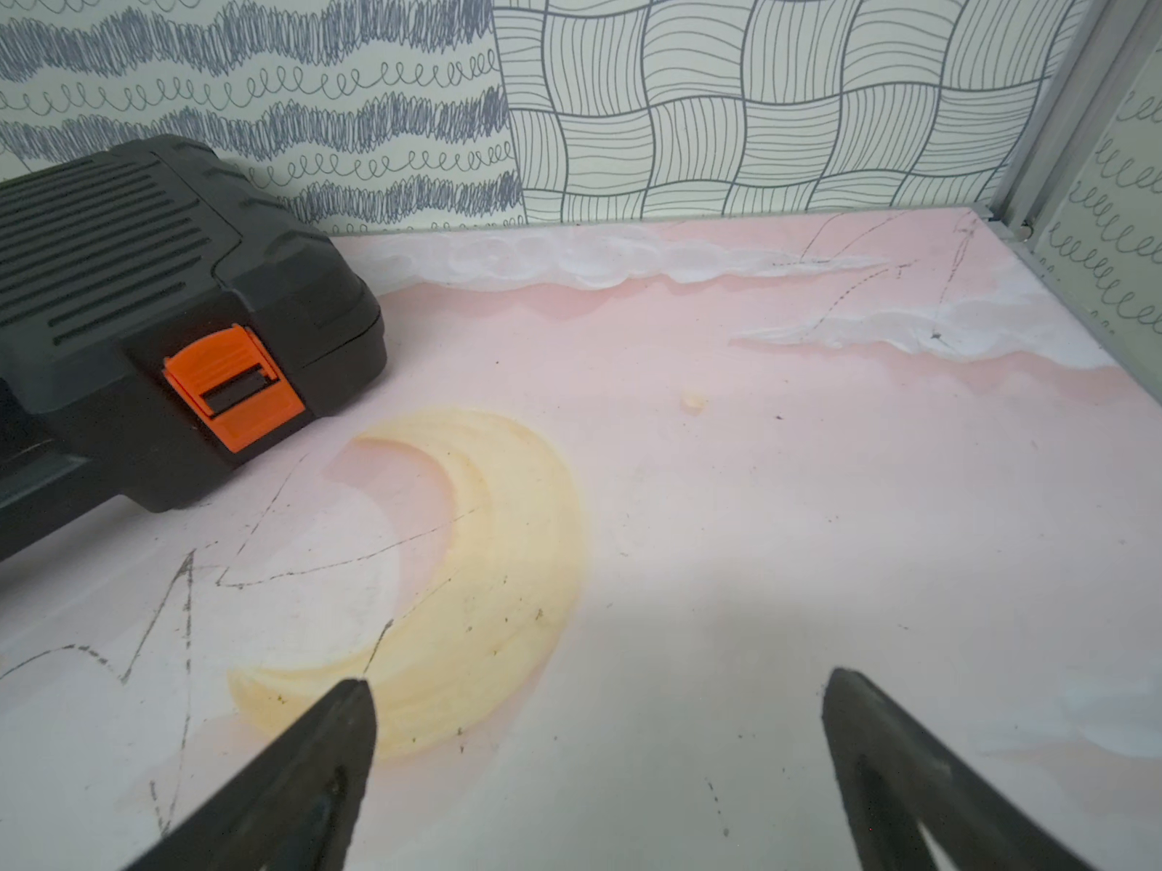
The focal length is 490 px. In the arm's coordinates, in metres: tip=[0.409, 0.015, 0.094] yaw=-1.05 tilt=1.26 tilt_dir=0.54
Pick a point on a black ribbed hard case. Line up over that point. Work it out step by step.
Black ribbed hard case: at (91, 301)
Spot straight below the gripper: (610, 796)
Error right in the image ~ -0.214 m
Error up in the image ~ 0.145 m
Image right, in the arm's axes = (cos(yaw), sin(yaw)) = (cos(-1.05), sin(-1.05)) = (0.498, -0.867)
Image up, in the arm's axes = (-sin(yaw), cos(yaw)) = (0.867, 0.498)
Move = error right * image right + error up * image up = -0.214 * (0.498, -0.867) + 0.145 * (0.867, 0.498) = (0.019, 0.258) m
Goal = tip + move = (0.409, 0.015) + (0.019, 0.258) = (0.428, 0.273) m
Length of the move = sqrt(0.019**2 + 0.258**2) = 0.259 m
Lined up before the move (within 0.02 m)? 0.259 >= 0.02, so no
